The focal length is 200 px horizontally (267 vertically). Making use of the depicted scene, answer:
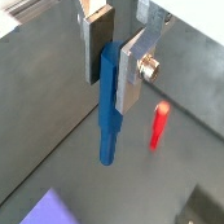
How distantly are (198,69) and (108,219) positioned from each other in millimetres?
357

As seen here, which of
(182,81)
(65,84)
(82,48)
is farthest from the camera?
(182,81)

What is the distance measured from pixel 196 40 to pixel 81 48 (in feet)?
0.959

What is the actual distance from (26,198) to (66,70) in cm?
23.4

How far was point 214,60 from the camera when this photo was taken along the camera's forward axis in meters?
0.516

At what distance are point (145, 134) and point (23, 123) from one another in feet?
0.925

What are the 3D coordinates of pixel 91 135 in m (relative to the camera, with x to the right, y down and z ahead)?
(-0.051, 0.043, 0.490)

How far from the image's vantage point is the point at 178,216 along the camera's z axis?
15.66 inches

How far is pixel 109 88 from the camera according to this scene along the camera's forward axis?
146 millimetres

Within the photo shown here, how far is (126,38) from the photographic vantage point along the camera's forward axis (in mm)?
603

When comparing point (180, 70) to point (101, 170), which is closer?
point (101, 170)

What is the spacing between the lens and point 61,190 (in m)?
0.413

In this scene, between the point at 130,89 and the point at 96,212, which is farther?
the point at 96,212

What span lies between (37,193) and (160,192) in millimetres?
257

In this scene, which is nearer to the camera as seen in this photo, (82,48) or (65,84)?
(65,84)

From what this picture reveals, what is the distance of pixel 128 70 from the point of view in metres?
0.118

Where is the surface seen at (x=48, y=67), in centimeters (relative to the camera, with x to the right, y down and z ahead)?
(-14.3, -7.4, 45.3)

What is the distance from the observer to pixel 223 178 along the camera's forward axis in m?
0.452

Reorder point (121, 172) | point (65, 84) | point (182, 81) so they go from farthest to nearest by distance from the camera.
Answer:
point (182, 81), point (65, 84), point (121, 172)

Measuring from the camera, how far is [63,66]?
1.566 ft

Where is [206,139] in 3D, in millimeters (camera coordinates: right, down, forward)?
(228, 50, 503)

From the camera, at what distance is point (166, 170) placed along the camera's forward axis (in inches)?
17.85
